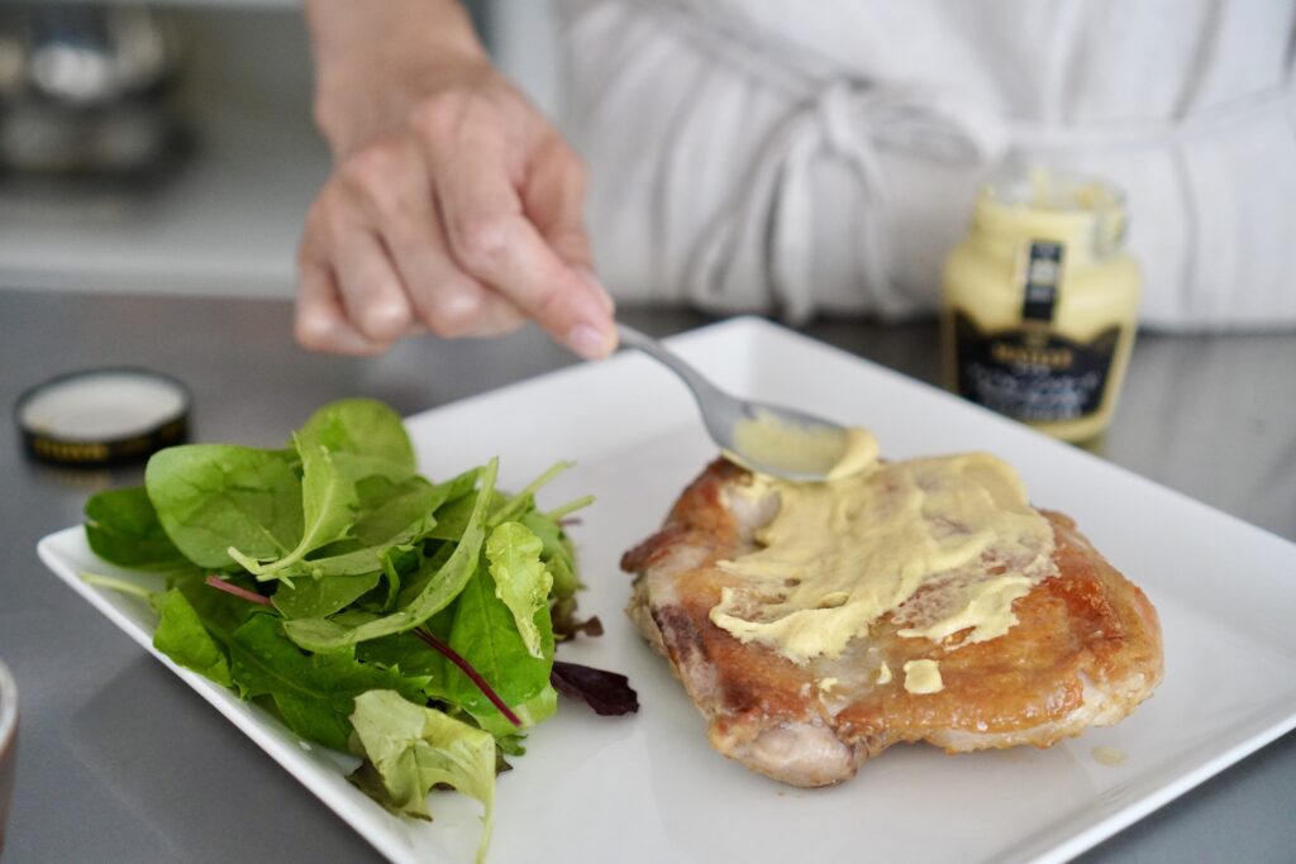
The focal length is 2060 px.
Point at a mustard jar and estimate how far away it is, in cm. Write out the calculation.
Pixel: (1042, 302)
Endpoints: (1039, 429), (1044, 172)
Size in pixels = √((1044 - 1039)² + (429 - 172)²) = 257 px
Real size ≈ 8.9 cm
Depth = focal length × real size / size in pixels = 2060 × 8.9 / 257 = 71.3 cm
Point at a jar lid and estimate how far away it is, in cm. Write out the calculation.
Pixel: (103, 416)
Endpoints: (18, 425), (190, 409)
Size in pixels = √((190 - 18)² + (425 - 409)²) = 173 px
Real size ≈ 6.0 cm
Depth = focal length × real size / size in pixels = 2060 × 6.0 / 173 = 71.4 cm
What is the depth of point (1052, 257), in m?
0.701
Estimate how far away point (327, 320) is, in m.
0.688
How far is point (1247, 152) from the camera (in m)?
0.779
